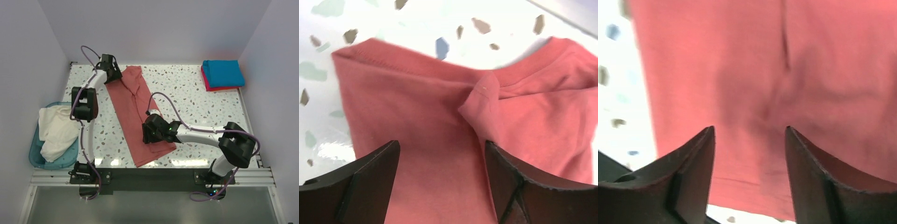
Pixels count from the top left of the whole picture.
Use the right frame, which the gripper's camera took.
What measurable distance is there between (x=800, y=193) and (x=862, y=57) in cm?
9.4

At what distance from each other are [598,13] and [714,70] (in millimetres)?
115

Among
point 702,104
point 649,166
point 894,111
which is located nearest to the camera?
point 649,166

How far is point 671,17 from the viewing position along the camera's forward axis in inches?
7.24

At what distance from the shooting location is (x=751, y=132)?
194 millimetres

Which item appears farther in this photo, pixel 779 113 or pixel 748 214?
pixel 748 214

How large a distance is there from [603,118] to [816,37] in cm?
22.0

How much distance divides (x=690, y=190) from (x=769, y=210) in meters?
0.14

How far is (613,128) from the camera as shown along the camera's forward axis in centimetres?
25.0

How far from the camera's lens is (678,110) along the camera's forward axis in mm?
213

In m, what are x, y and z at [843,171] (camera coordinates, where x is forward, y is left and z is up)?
(0.081, -0.032, -0.020)

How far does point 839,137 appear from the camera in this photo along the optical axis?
172 mm

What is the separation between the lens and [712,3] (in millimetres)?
169

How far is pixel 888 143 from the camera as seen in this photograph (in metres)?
0.16

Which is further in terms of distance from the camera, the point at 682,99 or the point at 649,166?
the point at 682,99

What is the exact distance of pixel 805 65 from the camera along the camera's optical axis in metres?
0.16

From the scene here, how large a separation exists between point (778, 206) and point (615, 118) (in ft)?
0.58

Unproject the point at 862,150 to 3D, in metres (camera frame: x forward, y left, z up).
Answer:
(0.170, -0.079, -0.026)

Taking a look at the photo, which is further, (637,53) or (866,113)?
(637,53)

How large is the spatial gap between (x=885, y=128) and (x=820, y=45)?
0.07m

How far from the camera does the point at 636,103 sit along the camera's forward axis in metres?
0.23

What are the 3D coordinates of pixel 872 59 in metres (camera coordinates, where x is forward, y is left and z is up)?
(0.147, -0.076, 0.032)

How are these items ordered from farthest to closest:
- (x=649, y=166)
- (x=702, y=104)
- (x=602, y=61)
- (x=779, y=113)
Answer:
1. (x=602, y=61)
2. (x=702, y=104)
3. (x=779, y=113)
4. (x=649, y=166)
